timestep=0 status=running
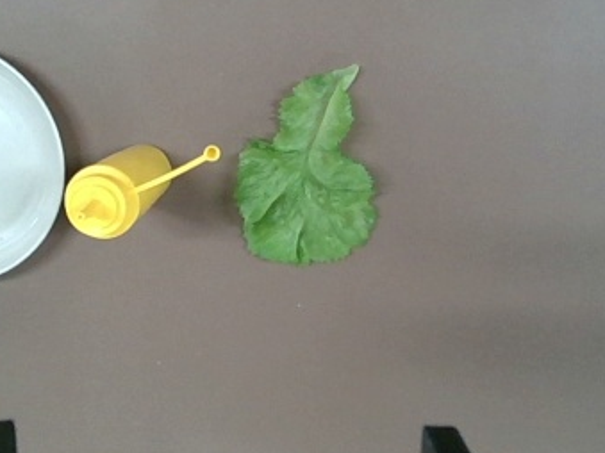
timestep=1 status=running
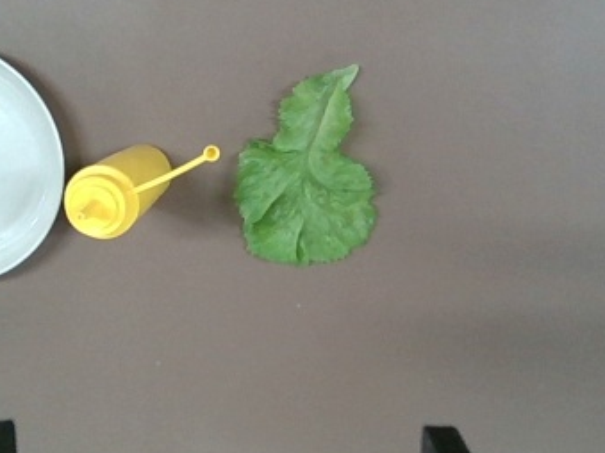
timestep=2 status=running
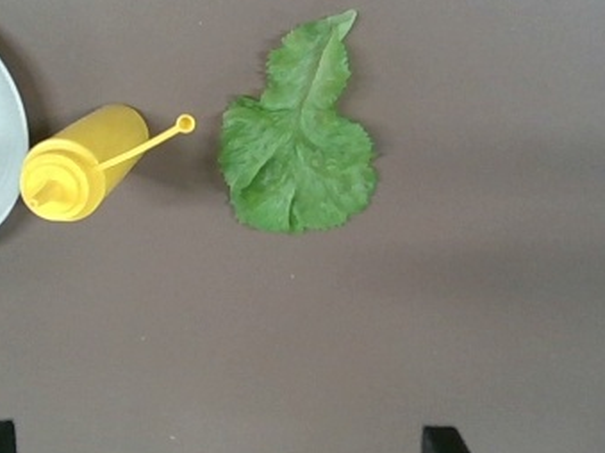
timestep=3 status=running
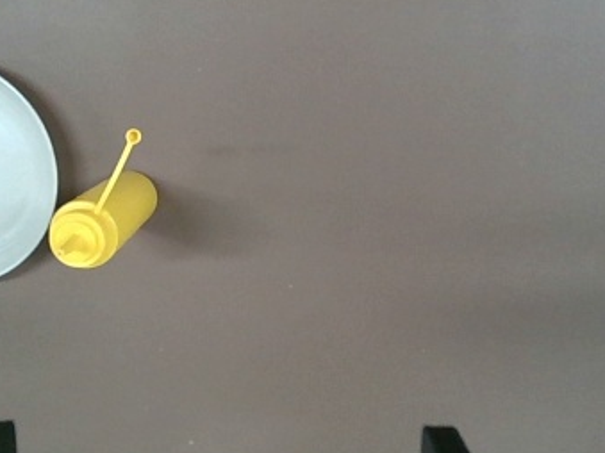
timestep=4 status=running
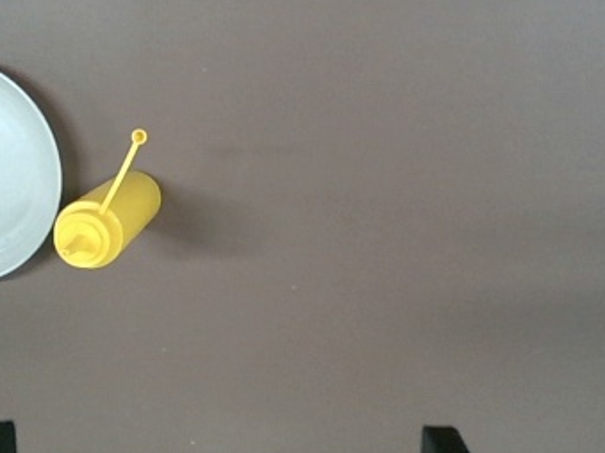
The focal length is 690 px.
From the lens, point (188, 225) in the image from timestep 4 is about 603 mm away.
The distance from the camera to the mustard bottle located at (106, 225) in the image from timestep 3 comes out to 453 mm.
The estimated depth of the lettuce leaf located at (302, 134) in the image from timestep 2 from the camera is 494 mm.
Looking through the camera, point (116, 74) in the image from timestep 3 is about 572 mm away.
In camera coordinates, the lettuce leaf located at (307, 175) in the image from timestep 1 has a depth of 553 mm.
